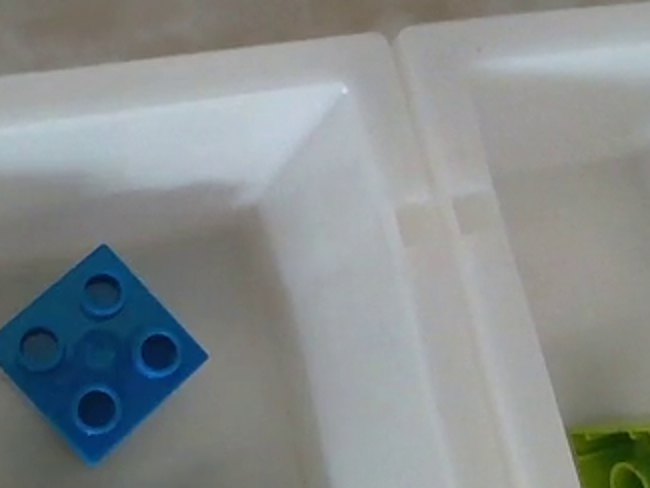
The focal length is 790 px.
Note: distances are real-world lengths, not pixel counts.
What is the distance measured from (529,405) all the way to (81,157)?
8.5 centimetres

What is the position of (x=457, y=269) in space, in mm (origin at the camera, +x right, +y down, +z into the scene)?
(21, 4, 133)

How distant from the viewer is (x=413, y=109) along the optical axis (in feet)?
0.455

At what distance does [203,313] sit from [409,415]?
78 mm

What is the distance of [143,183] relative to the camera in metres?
0.153

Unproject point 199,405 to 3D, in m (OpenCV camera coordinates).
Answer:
(-0.031, 0.040, 0.190)

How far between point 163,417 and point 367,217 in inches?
3.23

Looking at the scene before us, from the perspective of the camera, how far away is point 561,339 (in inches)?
8.94

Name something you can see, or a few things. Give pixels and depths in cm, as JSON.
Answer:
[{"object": "tray", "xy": [437, 387], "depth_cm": 12.7}]

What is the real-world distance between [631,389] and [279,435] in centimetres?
10.2

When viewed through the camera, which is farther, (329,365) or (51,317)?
(329,365)

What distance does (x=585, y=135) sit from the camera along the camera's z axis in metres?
0.203

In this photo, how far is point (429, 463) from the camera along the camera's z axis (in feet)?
0.423

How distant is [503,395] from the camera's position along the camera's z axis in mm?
130

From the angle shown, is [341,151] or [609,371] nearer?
[341,151]

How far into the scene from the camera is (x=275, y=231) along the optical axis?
183mm

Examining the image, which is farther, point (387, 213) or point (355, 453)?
point (355, 453)

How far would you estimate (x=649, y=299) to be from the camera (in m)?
0.239
